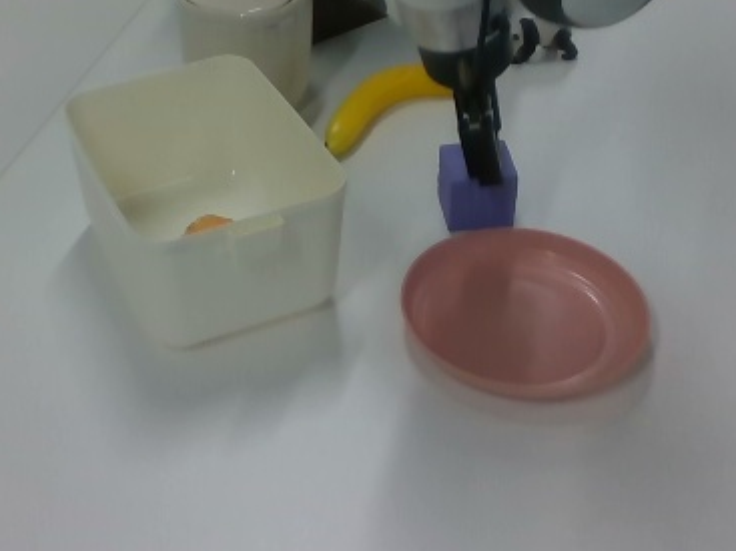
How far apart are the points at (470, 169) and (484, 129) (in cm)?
4.6
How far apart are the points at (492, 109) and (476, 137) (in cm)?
4.3
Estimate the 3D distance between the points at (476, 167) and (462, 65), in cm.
9.6
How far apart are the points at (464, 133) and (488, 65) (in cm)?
5.7
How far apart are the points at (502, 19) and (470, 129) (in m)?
0.099
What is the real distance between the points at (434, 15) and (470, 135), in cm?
11.9
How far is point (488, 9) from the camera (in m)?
0.909
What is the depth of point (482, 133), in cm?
97.3
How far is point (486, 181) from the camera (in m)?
1.046
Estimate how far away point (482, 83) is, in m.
0.974
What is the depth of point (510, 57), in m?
0.977
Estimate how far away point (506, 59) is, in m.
0.971
